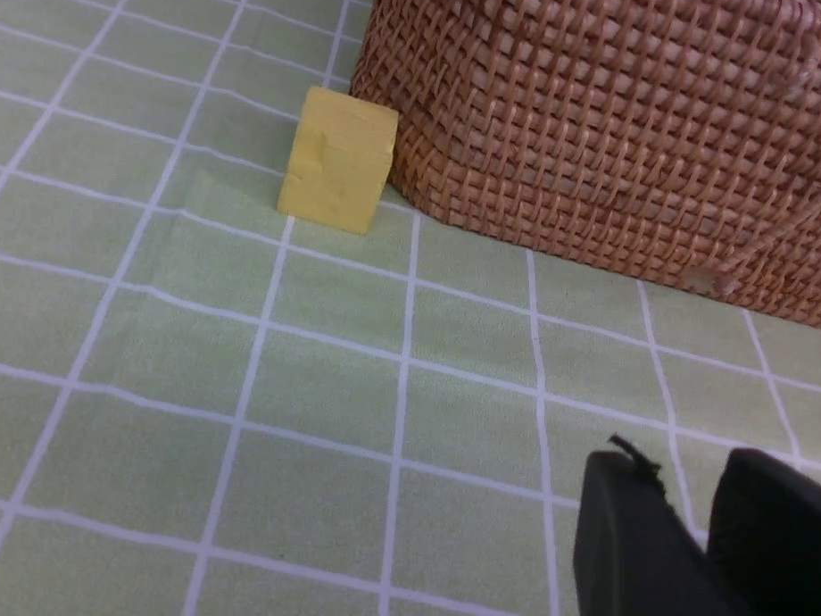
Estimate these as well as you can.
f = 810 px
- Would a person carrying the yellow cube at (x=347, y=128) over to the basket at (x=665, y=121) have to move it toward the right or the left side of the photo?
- Right.
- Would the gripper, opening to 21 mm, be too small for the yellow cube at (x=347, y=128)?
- Yes.
